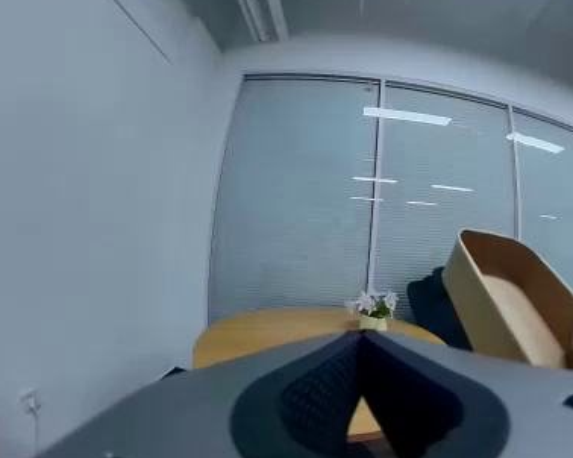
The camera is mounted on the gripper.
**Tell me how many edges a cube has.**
Twelve edges

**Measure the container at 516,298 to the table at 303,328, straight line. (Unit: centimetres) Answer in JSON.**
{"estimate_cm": 92.4}

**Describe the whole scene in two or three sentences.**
The camera looks across an indoor room with a plain pale wall on the left and tall glass panels covered by blinds at the back. A rounded wooden table holds a small pot of white flowers, and a tan open container is tilted on the right. Dark gripper parts fill the bottom of the view, and light strips are reflected in the glass.

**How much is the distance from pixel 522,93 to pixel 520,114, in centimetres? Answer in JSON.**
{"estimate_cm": 24.6}

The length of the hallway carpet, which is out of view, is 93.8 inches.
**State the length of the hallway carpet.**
93.8 inches

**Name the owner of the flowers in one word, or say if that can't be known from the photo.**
Unknown

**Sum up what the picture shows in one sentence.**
A wide-angle view of a room shows a wooden table with a small pot of white flowers, a large tan open container, and glass panels with blinds, with dark gripper parts in the foreground.

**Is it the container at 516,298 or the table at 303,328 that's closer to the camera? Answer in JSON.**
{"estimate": "container"}

